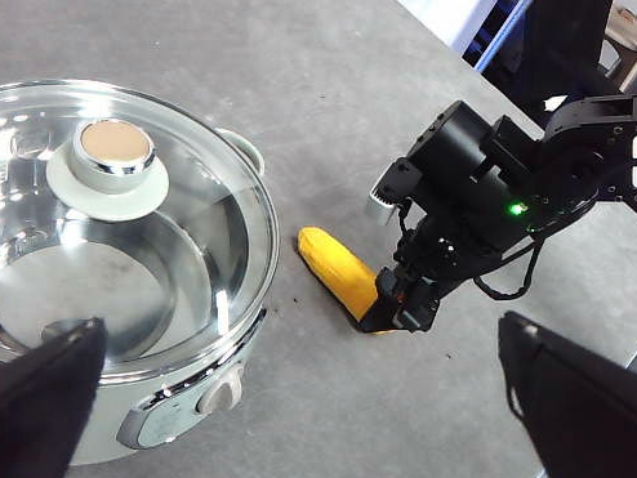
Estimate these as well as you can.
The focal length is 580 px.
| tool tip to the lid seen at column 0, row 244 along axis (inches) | 11.2 |
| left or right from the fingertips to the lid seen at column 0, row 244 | left |
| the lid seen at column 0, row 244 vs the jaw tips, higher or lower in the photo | higher |
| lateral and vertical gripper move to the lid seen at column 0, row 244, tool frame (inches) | 8.8 left, then 3.9 down |
